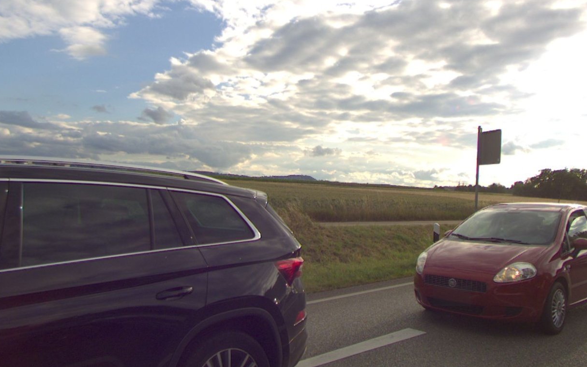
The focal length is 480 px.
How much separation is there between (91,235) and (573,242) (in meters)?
5.75

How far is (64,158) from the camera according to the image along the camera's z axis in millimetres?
2479

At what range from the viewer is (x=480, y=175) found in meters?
15.4

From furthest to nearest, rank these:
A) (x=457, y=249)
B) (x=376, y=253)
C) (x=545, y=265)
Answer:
(x=376, y=253) > (x=457, y=249) > (x=545, y=265)

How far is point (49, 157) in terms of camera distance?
2.35m

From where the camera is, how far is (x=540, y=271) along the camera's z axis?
5.40 meters

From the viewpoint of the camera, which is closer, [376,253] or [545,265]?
[545,265]

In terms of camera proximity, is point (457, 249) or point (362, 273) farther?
point (362, 273)

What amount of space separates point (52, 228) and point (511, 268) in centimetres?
502

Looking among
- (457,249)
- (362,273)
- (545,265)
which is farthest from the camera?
(362,273)

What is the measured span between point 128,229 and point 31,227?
72 centimetres

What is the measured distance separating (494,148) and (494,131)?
51cm

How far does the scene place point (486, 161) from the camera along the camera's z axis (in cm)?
1547

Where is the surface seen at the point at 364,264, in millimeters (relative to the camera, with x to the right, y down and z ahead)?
(1665, 1858, 11576)

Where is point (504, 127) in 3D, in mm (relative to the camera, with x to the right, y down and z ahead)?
(6271, -1599, 14878)

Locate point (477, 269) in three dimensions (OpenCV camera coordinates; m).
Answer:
(2.08, 0.95, 5.59)

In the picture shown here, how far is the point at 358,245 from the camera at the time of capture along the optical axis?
566 inches

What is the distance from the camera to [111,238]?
2.58m

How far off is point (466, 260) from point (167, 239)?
419 centimetres

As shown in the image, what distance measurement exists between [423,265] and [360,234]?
8951 millimetres

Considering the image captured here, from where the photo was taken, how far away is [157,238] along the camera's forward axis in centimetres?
266

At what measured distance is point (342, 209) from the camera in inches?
840
